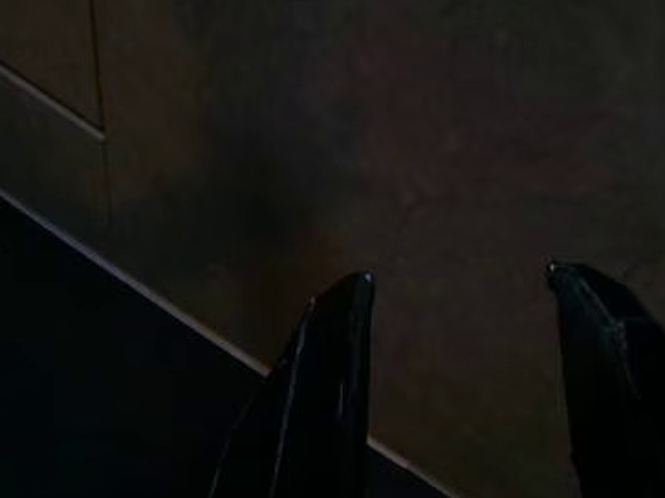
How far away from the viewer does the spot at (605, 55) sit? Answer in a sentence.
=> Looking through the camera, the spot at (605, 55) is about 16.5 centimetres away.
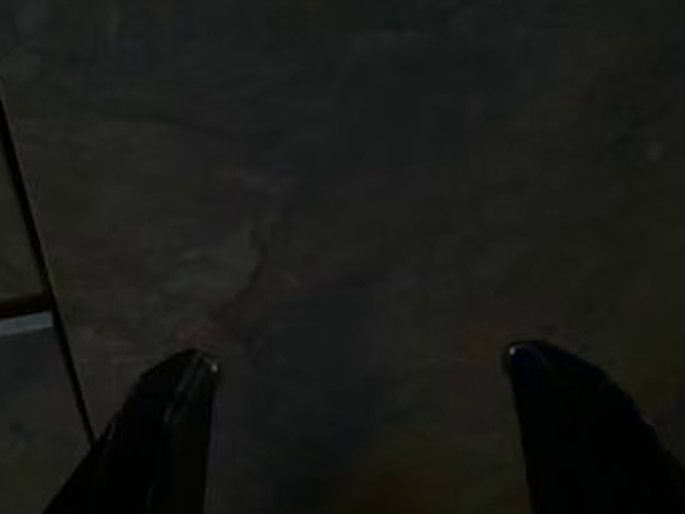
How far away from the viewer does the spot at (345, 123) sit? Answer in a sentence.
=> Looking through the camera, the spot at (345, 123) is about 24.9 centimetres away.
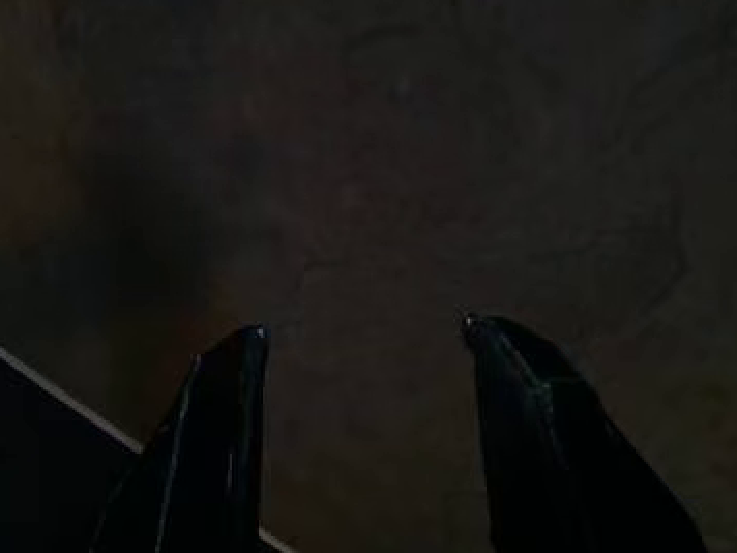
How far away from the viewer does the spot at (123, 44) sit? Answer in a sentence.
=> Looking through the camera, the spot at (123, 44) is about 22.2 centimetres away.
